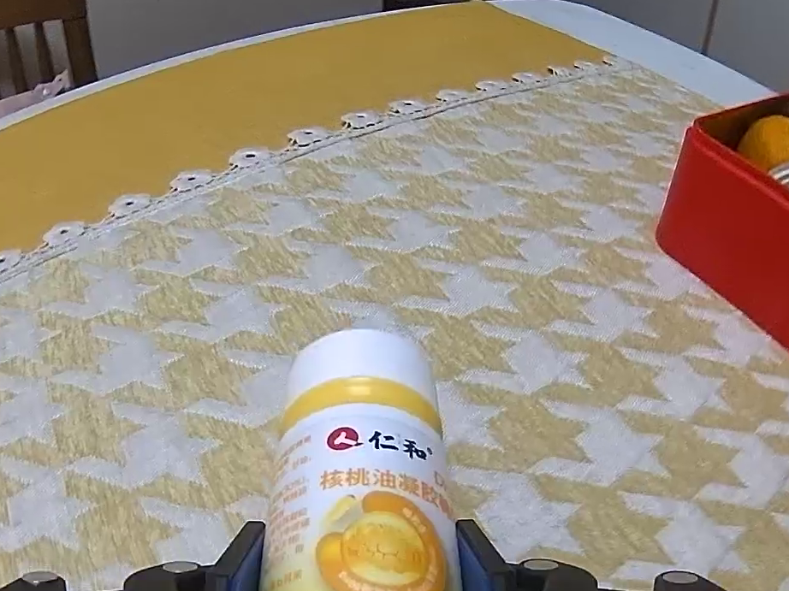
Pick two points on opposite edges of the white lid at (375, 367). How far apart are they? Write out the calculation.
True span ≈ 3.8 cm
Edges: (292, 366), (429, 369)
Apparent span = √((429 - 292)² + (369 - 366)²) = 137 px
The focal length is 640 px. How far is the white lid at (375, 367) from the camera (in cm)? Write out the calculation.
Distance = focal length × true span / apparent span = 640 × 3.8 / 137 = 17.8 cm
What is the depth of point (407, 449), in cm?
14.6
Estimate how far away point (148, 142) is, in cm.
34.3
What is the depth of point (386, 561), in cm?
12.1
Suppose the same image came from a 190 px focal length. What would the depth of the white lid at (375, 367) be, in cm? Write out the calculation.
Distance = focal length × true span / apparent span = 190 × 3.8 / 137 = 5.3 cm
